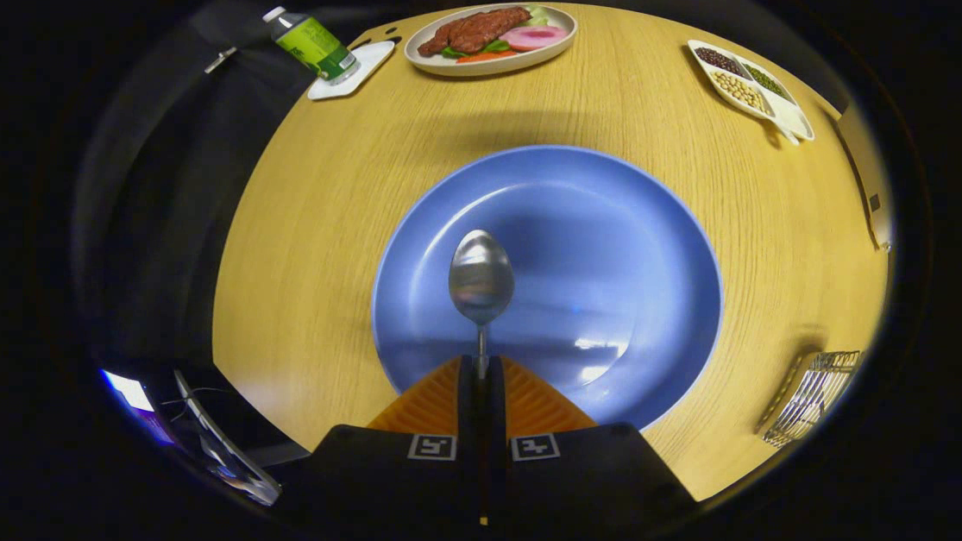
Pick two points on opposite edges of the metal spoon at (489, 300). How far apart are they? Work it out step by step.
True size: about 3.3 cm
Edges: (459, 311), (513, 292)
Size in the image = sqrt((513 - 459)^2 + (311 - 292)^2) = 57 px
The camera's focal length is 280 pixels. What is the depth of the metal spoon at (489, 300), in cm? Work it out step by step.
Depth = focal length * true size / size in the image = 280 * 3.3 / 57 = 16.2 cm
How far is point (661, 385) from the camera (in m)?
0.126
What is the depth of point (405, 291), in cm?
18.1
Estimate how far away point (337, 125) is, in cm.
28.7
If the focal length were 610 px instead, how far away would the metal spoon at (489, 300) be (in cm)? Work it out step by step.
Depth = focal length * true size / size in the image = 610 * 3.3 / 57 = 35.3 cm
